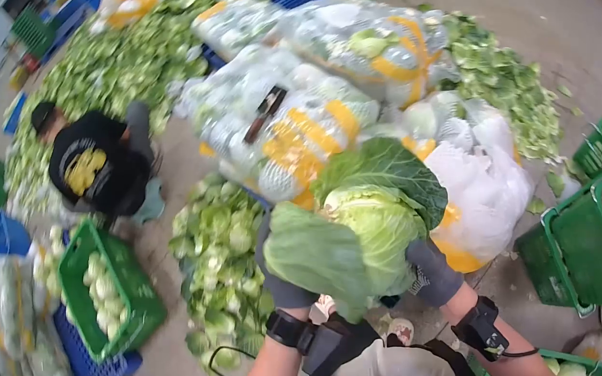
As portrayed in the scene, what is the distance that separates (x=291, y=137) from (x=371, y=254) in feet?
2.104

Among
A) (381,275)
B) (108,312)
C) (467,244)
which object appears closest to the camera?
(381,275)

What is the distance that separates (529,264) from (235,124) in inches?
56.53

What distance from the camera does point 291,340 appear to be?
31.1cm

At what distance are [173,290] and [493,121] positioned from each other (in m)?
1.748

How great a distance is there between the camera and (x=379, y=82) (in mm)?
1009

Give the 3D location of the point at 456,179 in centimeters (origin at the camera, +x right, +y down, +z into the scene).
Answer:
(42.9, -3.0, 74.0)

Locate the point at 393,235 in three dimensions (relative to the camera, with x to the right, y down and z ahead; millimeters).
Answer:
(89, 46, 274)

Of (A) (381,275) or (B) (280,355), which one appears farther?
(B) (280,355)

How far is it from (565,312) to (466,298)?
4.678 ft

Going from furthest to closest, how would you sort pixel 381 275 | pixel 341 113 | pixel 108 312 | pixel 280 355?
pixel 108 312, pixel 341 113, pixel 280 355, pixel 381 275

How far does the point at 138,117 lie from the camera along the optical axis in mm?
1402

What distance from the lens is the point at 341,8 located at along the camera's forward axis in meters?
1.063

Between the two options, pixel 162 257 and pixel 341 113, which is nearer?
pixel 341 113

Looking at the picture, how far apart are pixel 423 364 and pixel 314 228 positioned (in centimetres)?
28.6

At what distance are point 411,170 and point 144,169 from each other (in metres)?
1.449

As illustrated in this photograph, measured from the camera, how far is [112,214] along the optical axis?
1.488 m

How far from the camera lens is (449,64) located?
1.113 m

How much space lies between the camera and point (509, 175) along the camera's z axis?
0.837 meters

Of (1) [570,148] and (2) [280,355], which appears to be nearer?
(2) [280,355]

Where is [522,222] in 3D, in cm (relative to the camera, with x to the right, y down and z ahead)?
(115.5, 16.2, 123.0)

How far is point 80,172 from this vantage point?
43.74 inches

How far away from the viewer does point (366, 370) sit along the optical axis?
380mm
